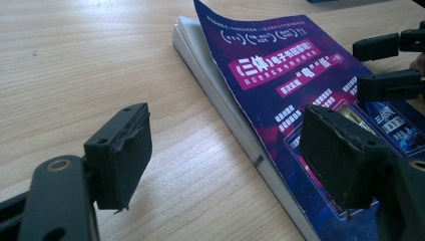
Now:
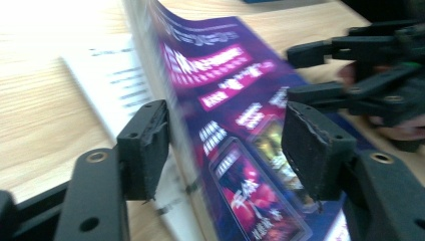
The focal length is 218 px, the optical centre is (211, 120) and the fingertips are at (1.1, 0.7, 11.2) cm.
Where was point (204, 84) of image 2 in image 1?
[280, 74]
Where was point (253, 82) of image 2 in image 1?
[323, 72]
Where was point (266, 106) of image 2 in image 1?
[336, 92]
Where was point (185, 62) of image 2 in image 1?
[262, 61]
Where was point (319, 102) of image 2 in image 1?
[394, 88]
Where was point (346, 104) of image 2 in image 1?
[423, 91]
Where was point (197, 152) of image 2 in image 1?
[272, 130]
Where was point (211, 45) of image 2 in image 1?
[285, 40]
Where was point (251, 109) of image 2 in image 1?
[324, 94]
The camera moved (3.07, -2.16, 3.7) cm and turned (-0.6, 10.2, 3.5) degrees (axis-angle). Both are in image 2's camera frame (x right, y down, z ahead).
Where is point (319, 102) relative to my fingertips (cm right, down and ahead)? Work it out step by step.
Same point in image 1: (394, 88)
Lens distortion: small, but the parallax is too slight for a reliable depth
Estimated depth ≈ 16.1 cm
Right of the camera = (x - centre x) × depth / focal length = (319 - 211) × 16.1 / 218 = 8.0 cm
Down from the camera = (y - centre y) × depth / focal length = (102 - 120) × 16.1 / 218 = -1.3 cm
Offset = (right, down, depth) - fingertips = (8.0, -1.3, 16.1) - (1.1, 0.7, 11.2) = (6.9, -2.0, 4.9) cm
Is that point where the fingertips would close? no
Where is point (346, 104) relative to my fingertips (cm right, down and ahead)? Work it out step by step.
Same point in image 1: (423, 91)
Lens distortion: small, but the parallax is too slight for a reliable depth
Estimated depth ≈ 15.5 cm
Right of the camera = (x - centre x) × depth / focal length = (346 - 211) × 15.5 / 218 = 9.6 cm
Down from the camera = (y - centre y) × depth / focal length = (104 - 120) × 15.5 / 218 = -1.1 cm
Offset = (right, down, depth) - fingertips = (9.6, -1.1, 15.5) - (1.1, 0.7, 11.2) = (8.5, -1.8, 4.3) cm
Is that point where the fingertips would close? no
